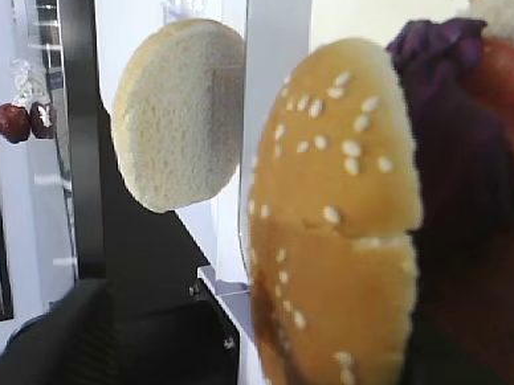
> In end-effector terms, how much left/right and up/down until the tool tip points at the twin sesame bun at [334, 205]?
1.4 centimeters to the right; 3.5 centimeters up
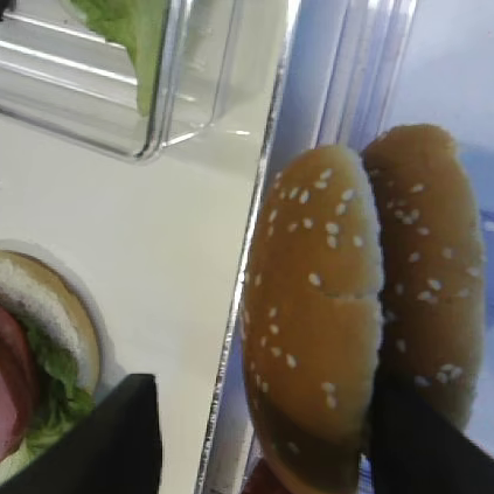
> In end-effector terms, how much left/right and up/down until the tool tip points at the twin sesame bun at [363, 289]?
1.8 centimeters to the right; 3.0 centimeters up
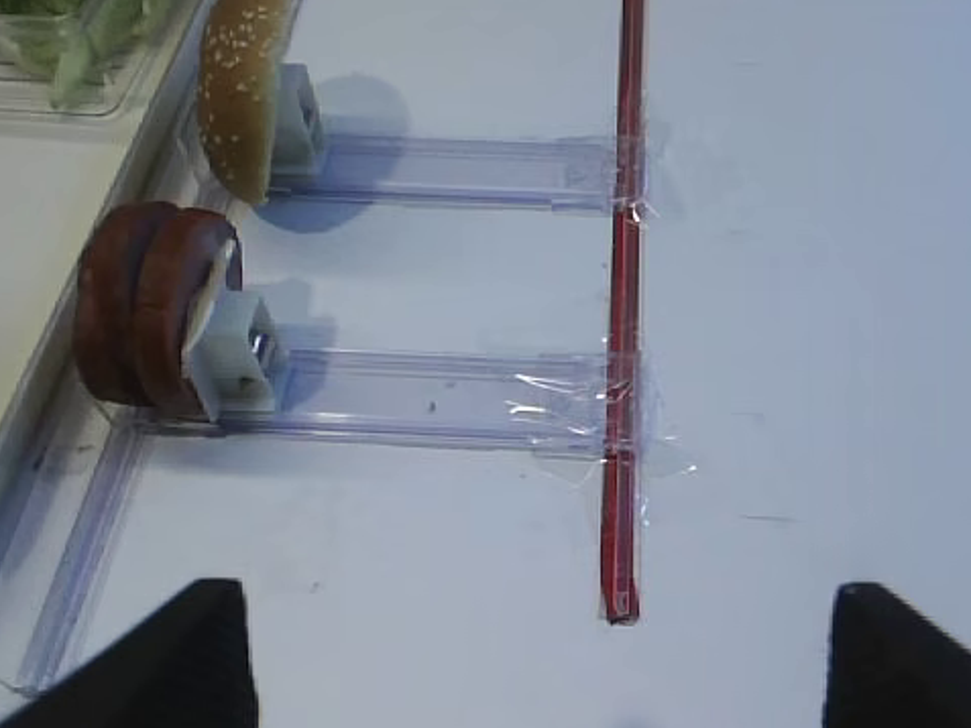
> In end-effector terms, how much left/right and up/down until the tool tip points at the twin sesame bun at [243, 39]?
9.7 centimeters to the left; 5.9 centimeters up
